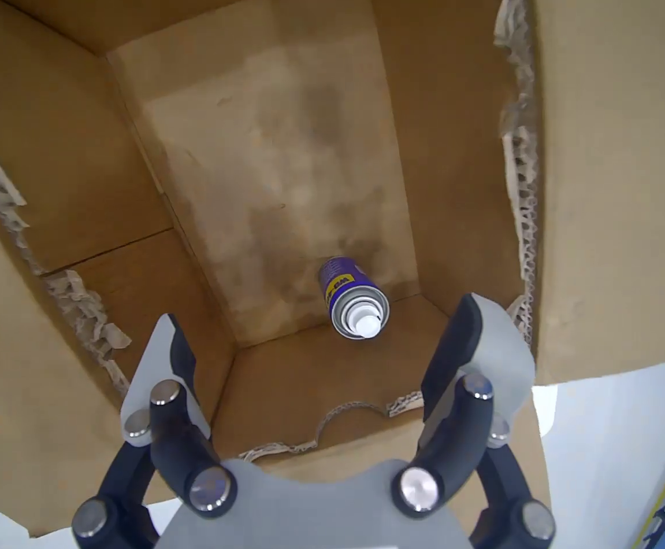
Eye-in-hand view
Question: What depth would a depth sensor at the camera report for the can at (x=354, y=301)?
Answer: Its depth is about 0.192 m.

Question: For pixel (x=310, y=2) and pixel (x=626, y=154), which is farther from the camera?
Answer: Pixel (x=310, y=2) lies farther out.

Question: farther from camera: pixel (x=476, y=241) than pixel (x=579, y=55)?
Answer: Yep

